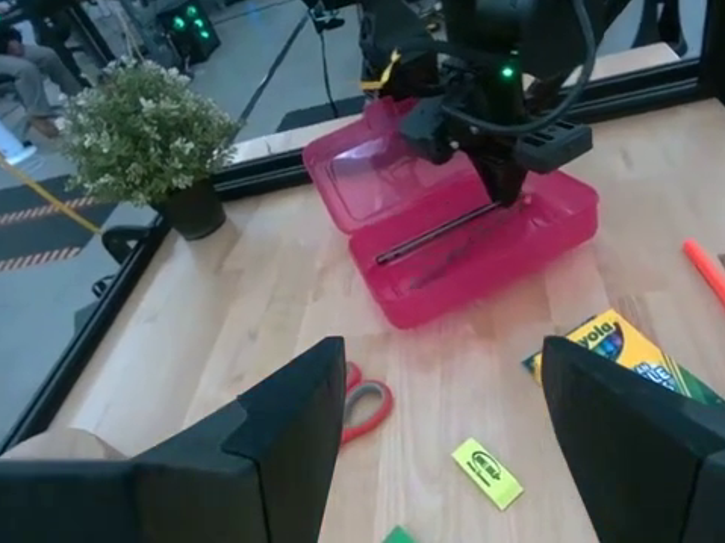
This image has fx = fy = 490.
To move the yellow-green crayon box at pixel (607, 336) toward the frame edge it is already nearest, should the wrist yaw left or right? Left.
Which side of centre, right or left, is the only one the part of the yellow-green crayon box at pixel (607, 336) is present in? Right.
